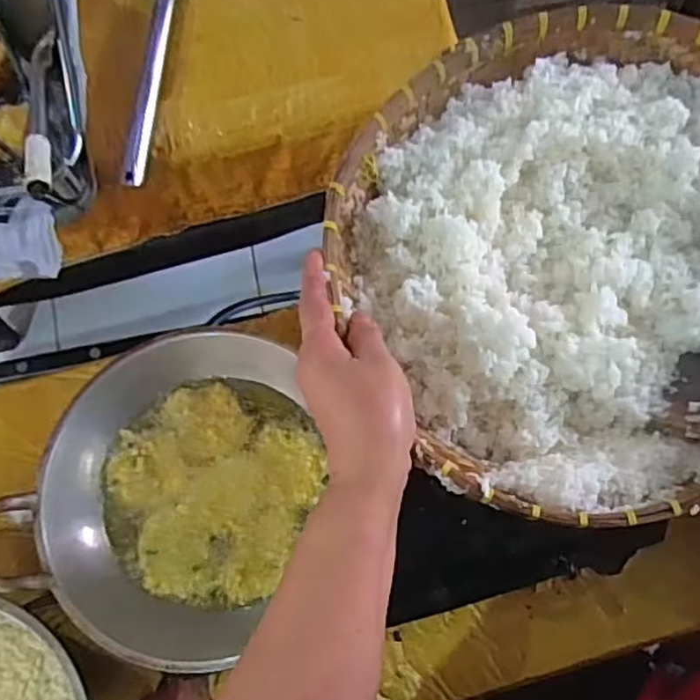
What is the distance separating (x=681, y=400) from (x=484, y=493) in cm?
16.6

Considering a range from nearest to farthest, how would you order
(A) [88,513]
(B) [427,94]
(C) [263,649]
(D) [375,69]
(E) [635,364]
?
(C) [263,649], (E) [635,364], (B) [427,94], (D) [375,69], (A) [88,513]

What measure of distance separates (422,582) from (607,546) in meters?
0.264

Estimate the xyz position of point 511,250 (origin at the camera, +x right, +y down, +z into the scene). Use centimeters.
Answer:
(12.0, -6.9, 48.7)

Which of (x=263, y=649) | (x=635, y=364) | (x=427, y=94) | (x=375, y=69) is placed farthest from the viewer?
(x=375, y=69)

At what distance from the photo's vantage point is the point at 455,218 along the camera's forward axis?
47.1 cm

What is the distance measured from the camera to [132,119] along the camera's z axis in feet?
2.405

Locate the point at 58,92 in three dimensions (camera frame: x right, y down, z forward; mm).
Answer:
(-260, -229, 701)

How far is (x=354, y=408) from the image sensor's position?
1.228 feet

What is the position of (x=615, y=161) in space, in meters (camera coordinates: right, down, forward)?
(0.196, -0.133, 0.487)

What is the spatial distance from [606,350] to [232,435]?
50.9 centimetres

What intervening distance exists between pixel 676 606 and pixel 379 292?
683 mm

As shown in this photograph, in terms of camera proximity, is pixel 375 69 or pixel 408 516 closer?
pixel 375 69

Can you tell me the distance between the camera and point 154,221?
82.5 cm

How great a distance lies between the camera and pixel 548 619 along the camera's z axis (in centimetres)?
86.4

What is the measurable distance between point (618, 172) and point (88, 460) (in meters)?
0.653

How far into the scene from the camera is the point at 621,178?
1.616 feet

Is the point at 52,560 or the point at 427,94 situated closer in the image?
the point at 427,94

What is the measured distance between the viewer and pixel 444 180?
484mm

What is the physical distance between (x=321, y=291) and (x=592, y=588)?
674mm

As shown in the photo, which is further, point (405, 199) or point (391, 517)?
point (405, 199)

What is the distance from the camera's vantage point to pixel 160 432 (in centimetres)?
85.2

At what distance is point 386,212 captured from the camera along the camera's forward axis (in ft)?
1.571
